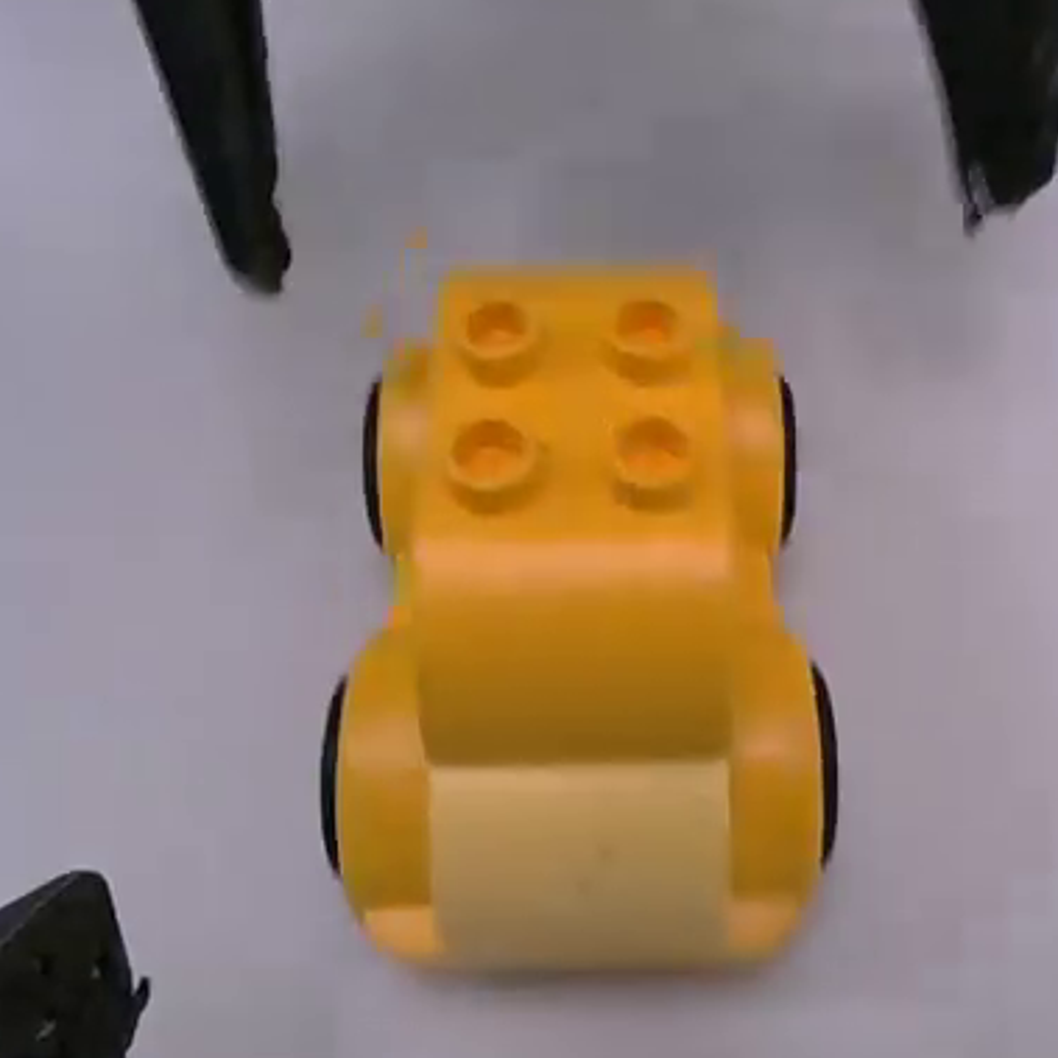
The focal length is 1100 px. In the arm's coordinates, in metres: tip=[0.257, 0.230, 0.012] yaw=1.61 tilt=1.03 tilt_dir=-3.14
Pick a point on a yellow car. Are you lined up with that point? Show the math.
Yellow car: pixel (573, 632)
Where the gripper would land if lowered straight down: (644, 1029)
Error right in the picture ≈ -0.008 m
Error up in the picture ≈ 0.028 m
Picture right, in the arm's axes = (cos(yaw), sin(yaw)) = (cos(1.61), sin(1.61)) = (-0.039, 0.999)
Picture up, in the arm's axes = (-sin(yaw), cos(yaw)) = (-0.999, -0.039)
Move = error right * picture right + error up * picture up = -0.008 * (-0.039, 0.999) + 0.028 * (-0.999, -0.039) = (-0.028, -0.009) m
Goal = tip + move = (0.257, 0.230) + (-0.028, -0.009) = (0.229, 0.221) m
Length of the move = sqrt((-0.028)^2 + (-0.009)^2) = 0.029 m
Lined up (within 0.02 m)? 0.029 >= 0.02, so no
